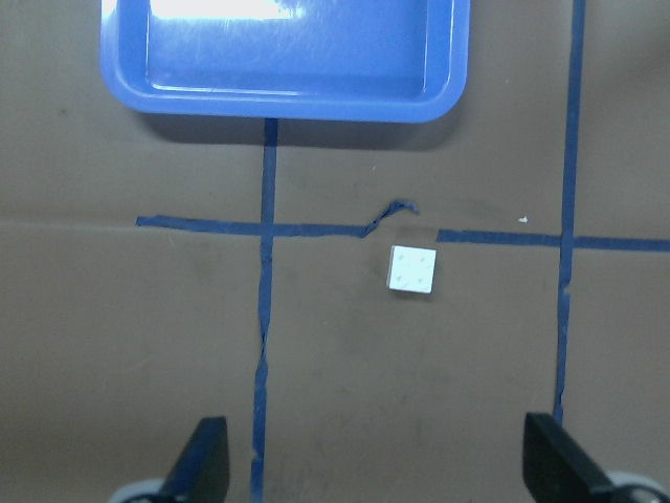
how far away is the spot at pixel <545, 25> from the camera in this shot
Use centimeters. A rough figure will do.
38 centimeters.
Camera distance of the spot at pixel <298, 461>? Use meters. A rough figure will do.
0.37 meters.
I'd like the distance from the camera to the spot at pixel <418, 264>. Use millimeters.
374 millimeters.
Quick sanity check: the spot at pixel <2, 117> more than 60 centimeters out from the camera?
No.
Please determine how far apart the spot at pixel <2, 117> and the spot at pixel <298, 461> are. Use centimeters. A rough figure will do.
35 centimeters.
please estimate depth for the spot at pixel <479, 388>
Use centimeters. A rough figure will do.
37 centimeters.
